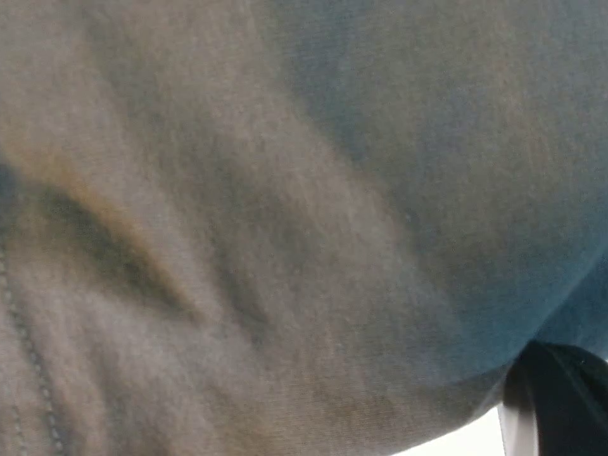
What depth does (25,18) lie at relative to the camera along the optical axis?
4.28 inches

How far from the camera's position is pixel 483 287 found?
0.113 metres

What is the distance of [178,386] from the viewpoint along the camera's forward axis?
0.116 meters

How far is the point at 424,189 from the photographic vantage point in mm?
111

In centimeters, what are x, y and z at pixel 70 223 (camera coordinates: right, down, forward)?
(-4.5, -0.1, 11.4)

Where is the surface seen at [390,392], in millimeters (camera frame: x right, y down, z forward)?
(17, 33, 114)

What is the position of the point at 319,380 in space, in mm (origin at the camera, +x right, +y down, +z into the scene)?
(3, 31, 115)

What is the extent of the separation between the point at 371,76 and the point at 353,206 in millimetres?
25

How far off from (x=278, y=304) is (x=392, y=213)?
0.029 metres

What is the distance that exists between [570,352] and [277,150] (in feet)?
0.207

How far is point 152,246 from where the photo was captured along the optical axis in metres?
0.114

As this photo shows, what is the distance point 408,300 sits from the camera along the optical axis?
112 mm

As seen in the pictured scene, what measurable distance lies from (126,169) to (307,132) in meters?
0.036

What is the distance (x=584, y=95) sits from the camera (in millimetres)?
109

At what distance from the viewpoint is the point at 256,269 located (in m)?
0.114

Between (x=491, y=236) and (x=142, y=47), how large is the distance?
0.250ft

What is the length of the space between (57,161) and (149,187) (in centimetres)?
1.8

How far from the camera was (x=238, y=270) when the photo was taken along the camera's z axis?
0.374 ft
